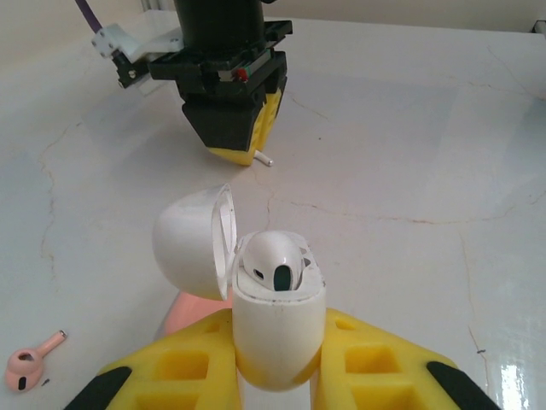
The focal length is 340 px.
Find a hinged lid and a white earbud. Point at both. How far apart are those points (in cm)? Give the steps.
Hinged lid: at (194, 237), depth ~ 6.5 cm
White earbud: at (271, 256), depth ~ 6.9 cm
Offset across the image ~ 1.6 cm
Depth offset = 6.9 - 6.5 = 0.4 cm
Straight-line distance = sqrt(offset across the image**2 + depth offset**2) = sqrt(1.6**2 + 0.4**2) = 1.6 cm
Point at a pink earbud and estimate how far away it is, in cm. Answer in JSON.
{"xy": [26, 363], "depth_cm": 16.2}
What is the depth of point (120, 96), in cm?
41.1
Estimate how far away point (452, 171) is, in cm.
27.3
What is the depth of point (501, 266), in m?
0.21
